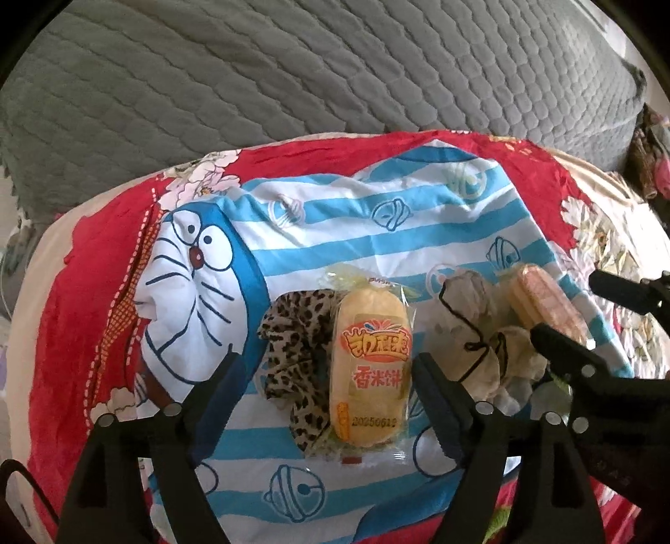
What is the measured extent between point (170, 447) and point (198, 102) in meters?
0.412

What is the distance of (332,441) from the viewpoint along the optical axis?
4.47 inches

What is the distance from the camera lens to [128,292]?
18.6 centimetres

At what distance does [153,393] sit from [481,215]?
0.275 m

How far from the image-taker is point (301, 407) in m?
0.123

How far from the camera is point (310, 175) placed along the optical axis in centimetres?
20.6

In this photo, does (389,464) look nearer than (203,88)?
Yes

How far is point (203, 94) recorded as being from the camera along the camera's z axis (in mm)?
262

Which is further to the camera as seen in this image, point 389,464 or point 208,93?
point 208,93

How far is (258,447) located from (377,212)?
0.617 feet

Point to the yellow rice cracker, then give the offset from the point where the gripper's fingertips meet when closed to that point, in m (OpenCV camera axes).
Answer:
[369, 373], offset (0.017, 0.004, -0.019)

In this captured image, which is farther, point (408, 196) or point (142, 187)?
point (142, 187)

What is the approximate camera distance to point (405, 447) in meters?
0.132

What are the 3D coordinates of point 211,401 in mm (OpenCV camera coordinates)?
(-39, 38, 73)

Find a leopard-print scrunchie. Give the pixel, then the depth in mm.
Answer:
(293, 356), 141 mm

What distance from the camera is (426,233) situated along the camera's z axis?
20.5cm

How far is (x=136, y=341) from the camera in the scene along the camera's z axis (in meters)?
0.168

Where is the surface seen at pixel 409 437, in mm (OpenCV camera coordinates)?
(48, 93, 136)

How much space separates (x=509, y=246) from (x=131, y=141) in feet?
1.702
